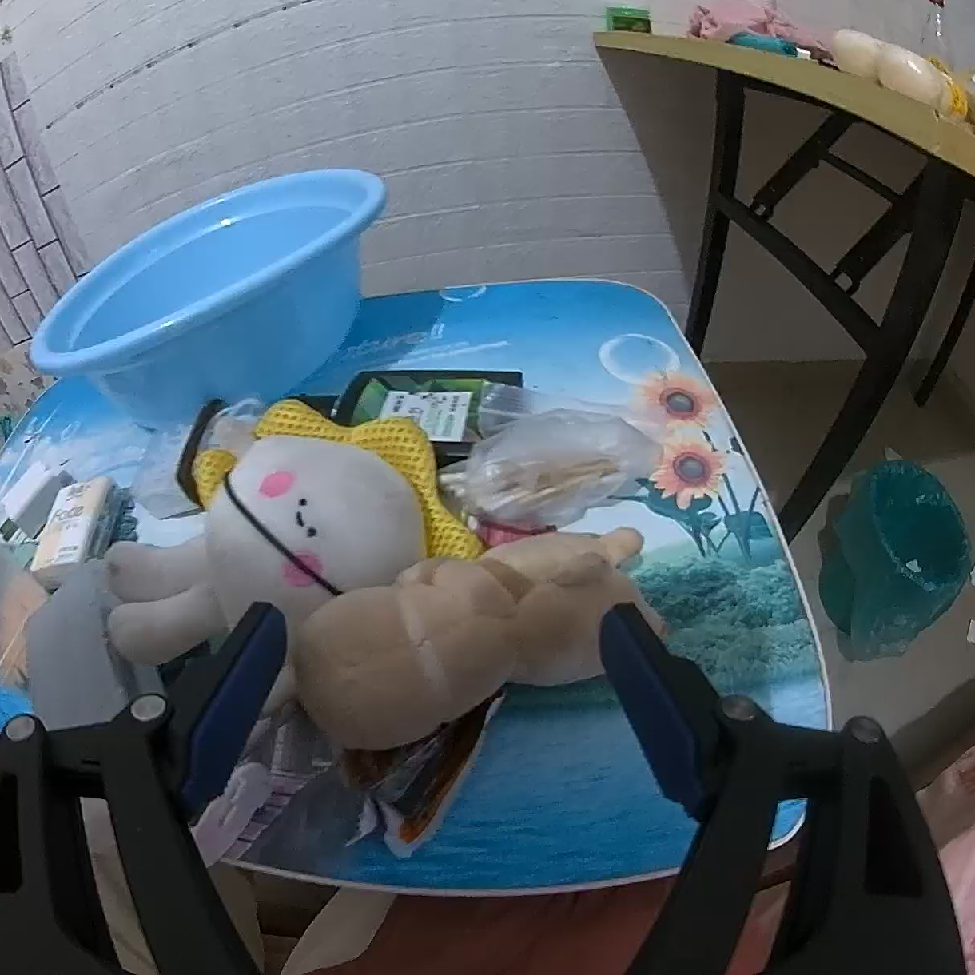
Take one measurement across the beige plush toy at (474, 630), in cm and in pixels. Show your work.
True size: about 3.9 cm
Opposite edges: (448, 558), (496, 691)
Size in the image = sqrt((496 - 448)^2 + (691 - 558)^2) = 141 px
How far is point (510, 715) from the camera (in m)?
0.154
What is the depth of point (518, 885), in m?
0.114
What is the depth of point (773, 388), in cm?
90.0
